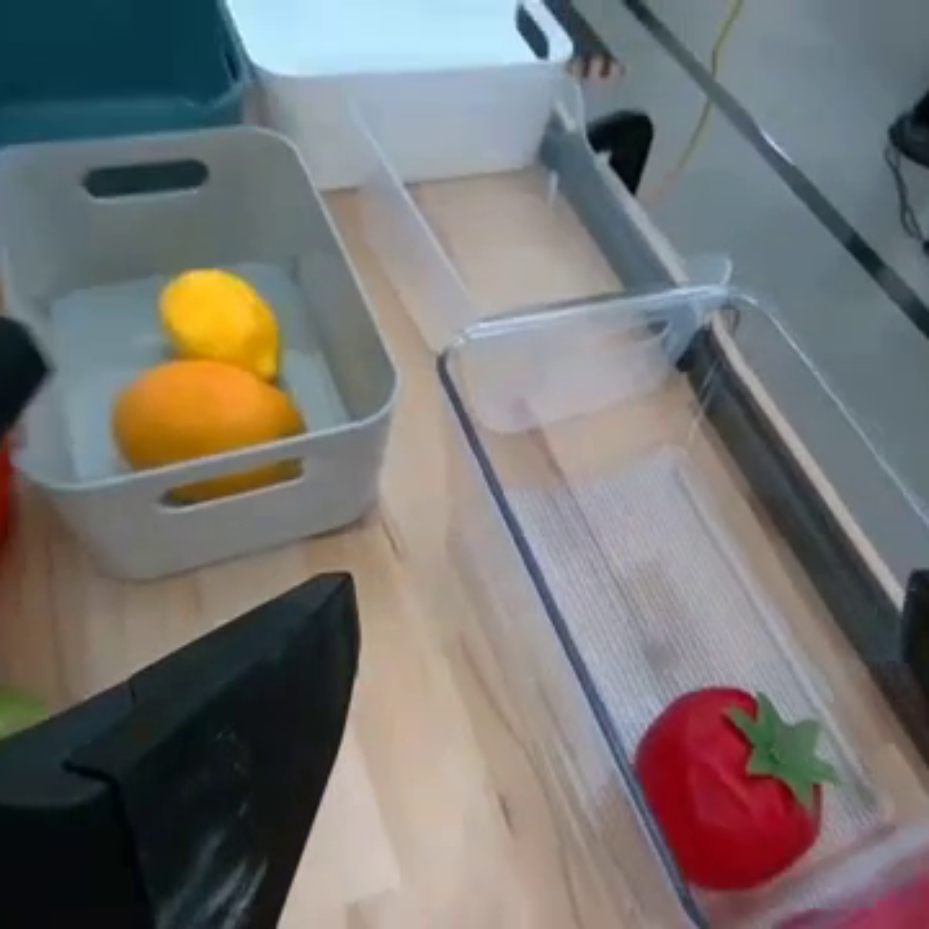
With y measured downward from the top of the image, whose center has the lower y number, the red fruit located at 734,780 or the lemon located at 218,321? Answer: the lemon
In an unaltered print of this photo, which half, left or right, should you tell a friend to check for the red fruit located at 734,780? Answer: right
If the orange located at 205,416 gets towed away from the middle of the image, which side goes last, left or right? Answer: right
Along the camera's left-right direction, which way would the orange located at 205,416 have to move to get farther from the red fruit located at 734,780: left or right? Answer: left
